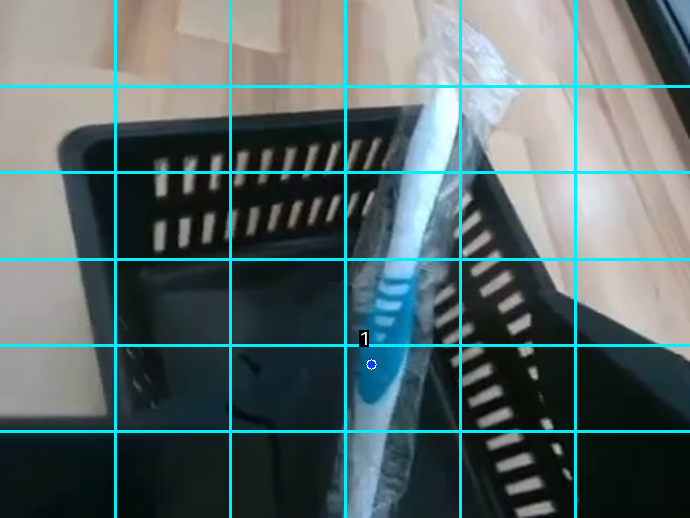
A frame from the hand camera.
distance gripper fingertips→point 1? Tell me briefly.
Straight-line range from the fingertips to point 1: 4.1 cm.

